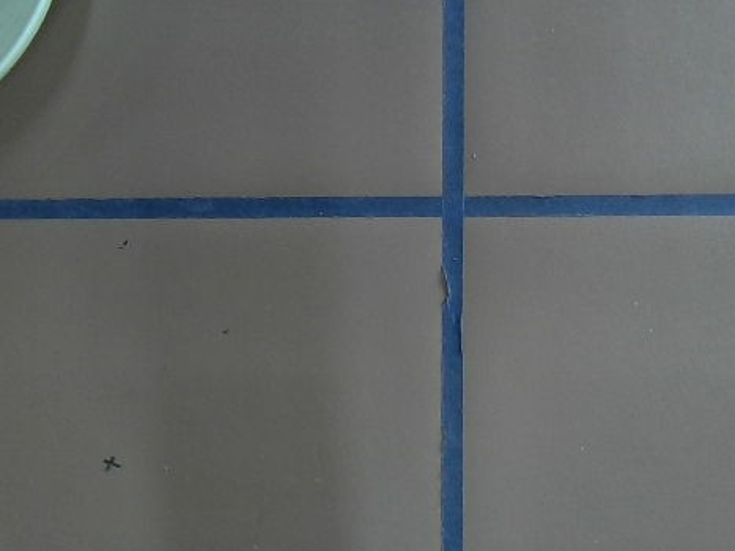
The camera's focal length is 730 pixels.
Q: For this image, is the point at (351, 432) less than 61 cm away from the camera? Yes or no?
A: yes
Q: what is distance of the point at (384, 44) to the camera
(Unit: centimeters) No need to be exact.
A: 35
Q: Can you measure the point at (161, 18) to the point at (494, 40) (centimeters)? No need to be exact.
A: 16
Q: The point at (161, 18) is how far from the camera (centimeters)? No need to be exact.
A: 35
